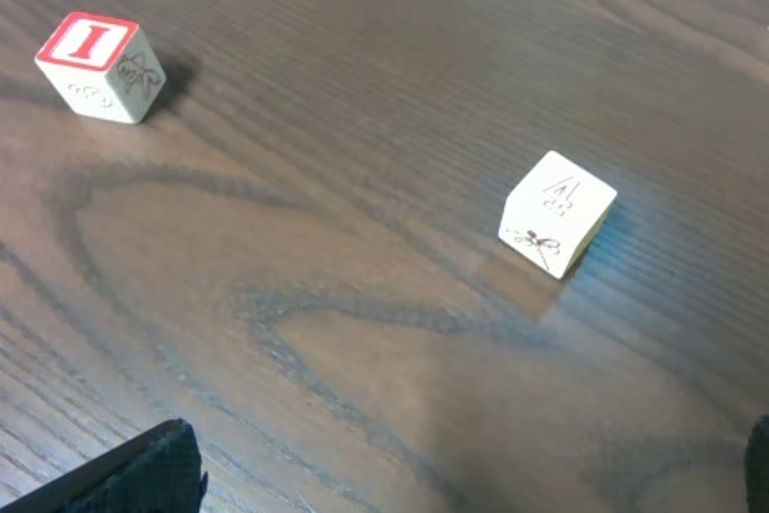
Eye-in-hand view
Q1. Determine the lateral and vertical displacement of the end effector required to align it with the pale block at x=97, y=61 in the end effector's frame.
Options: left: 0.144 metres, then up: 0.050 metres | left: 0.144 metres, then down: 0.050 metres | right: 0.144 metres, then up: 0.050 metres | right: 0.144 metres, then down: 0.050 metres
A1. left: 0.144 metres, then up: 0.050 metres

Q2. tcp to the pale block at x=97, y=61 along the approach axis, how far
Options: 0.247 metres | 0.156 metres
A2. 0.156 metres

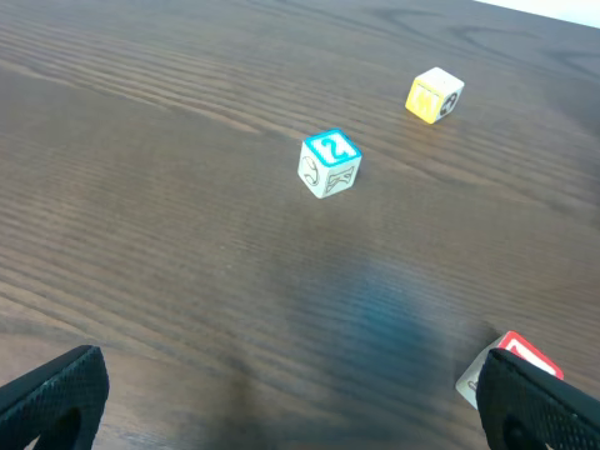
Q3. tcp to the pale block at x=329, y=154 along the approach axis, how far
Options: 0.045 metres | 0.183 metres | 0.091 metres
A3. 0.183 metres

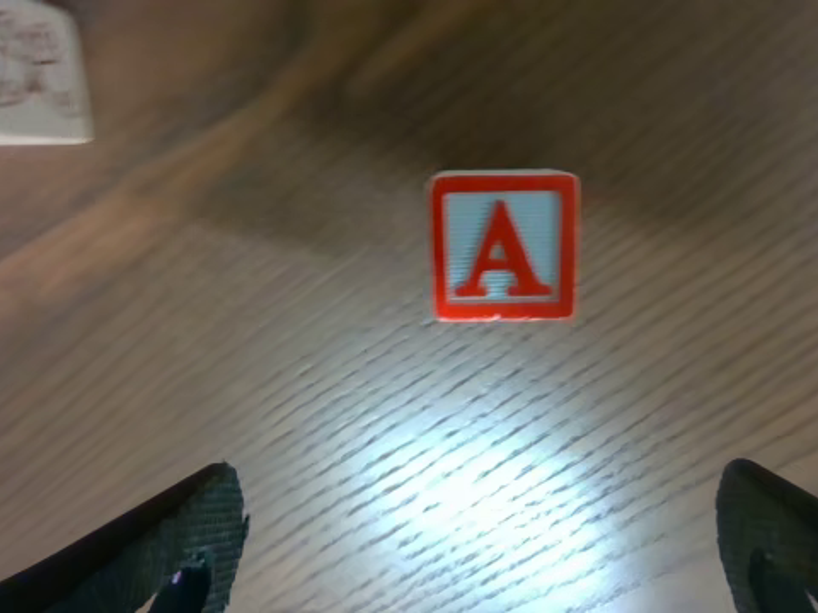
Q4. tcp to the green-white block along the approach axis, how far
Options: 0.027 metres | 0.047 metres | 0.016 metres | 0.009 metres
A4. 0.047 metres

